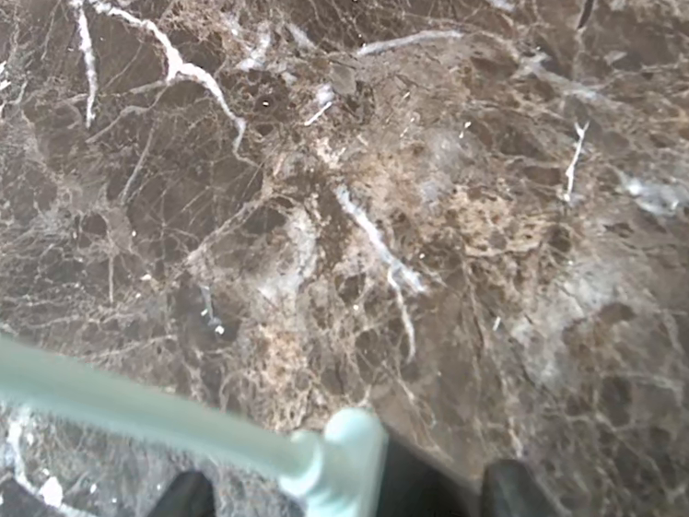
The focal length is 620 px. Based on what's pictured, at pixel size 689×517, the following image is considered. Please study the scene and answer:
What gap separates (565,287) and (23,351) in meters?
0.141

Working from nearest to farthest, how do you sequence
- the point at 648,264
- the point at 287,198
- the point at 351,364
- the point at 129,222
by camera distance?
the point at 648,264
the point at 351,364
the point at 287,198
the point at 129,222

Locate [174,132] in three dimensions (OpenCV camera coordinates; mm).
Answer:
(-71, -50, 254)

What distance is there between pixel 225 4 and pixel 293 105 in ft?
0.246

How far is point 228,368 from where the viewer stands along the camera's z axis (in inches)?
8.09

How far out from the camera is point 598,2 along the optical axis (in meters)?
0.200

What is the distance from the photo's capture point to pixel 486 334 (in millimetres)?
178

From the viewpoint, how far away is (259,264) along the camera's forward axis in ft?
0.705

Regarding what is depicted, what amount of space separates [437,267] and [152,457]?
4.08 inches

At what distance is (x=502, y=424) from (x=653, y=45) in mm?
118

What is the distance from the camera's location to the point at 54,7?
0.325m

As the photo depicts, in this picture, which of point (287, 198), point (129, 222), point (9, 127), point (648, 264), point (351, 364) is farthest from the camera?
point (9, 127)

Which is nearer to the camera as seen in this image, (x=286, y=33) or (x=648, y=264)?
(x=648, y=264)

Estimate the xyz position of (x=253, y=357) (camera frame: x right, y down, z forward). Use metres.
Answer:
(-0.028, 0.027, 0.203)

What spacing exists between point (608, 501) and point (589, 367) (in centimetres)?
2.8

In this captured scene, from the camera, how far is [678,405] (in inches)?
6.13

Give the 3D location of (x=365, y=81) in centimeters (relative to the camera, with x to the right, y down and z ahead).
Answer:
(0.8, -6.3, 22.6)

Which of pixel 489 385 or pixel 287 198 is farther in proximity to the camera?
pixel 287 198

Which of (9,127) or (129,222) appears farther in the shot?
(9,127)

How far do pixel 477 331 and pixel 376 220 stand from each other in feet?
0.154

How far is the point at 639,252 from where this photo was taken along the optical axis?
6.68 inches

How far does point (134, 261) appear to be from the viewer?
0.237 meters

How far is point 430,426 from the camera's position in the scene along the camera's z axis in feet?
0.577
